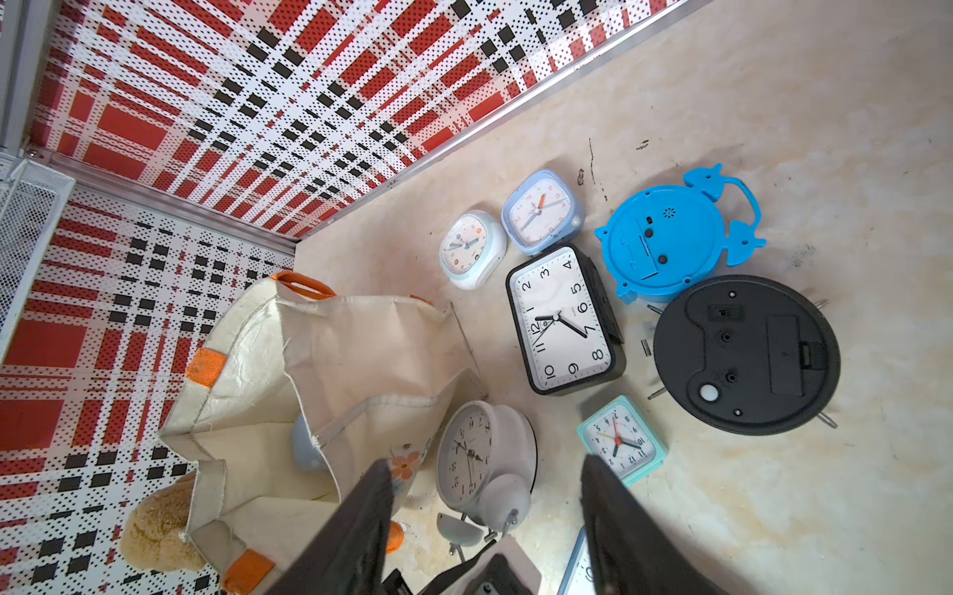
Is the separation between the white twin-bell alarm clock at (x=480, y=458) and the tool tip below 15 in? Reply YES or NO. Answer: YES
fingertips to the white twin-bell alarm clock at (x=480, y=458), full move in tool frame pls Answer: 0.1 in left, then 7.8 in down, then 6.5 in forward
